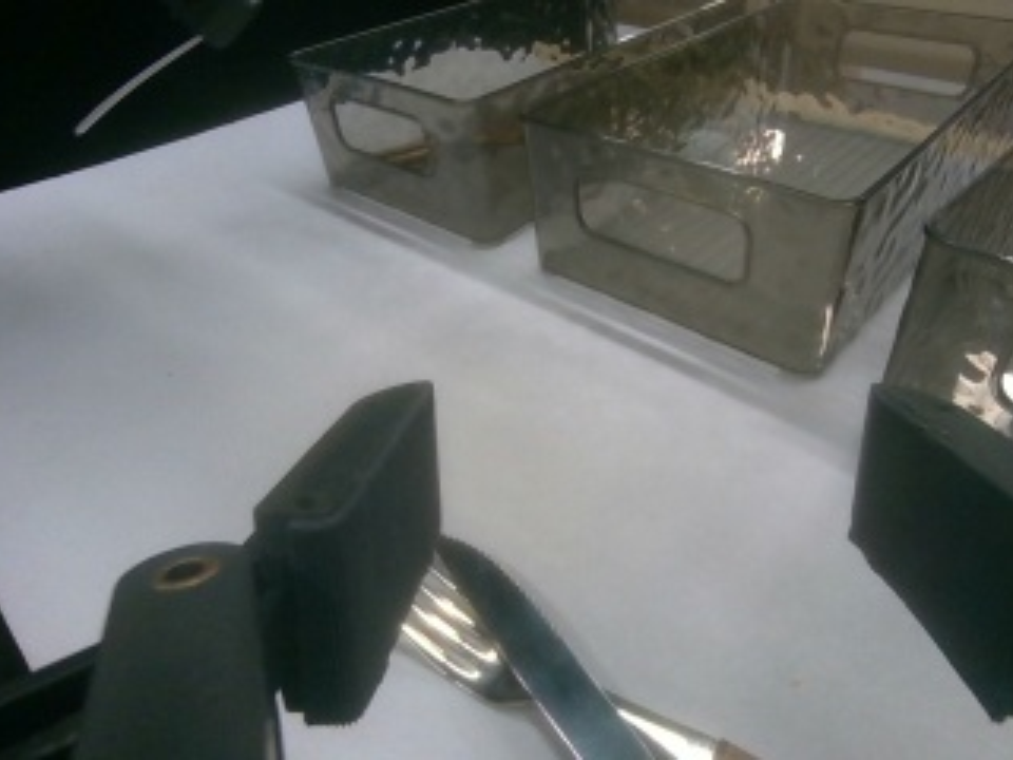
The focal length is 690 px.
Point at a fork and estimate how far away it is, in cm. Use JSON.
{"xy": [447, 638], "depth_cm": 19.5}
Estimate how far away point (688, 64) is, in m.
0.39
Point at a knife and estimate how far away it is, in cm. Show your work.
Pixel: (574, 704)
Edges: (517, 673), (559, 639)
Size in the image = √((559 − 517)² + (673 − 639)²) = 54 px
Real size ≈ 1.3 cm
Depth = focal length × real size ÷ size in the image = 690 × 1.3 ÷ 54 = 16.6 cm
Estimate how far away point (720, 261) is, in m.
0.34
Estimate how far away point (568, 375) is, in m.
0.28
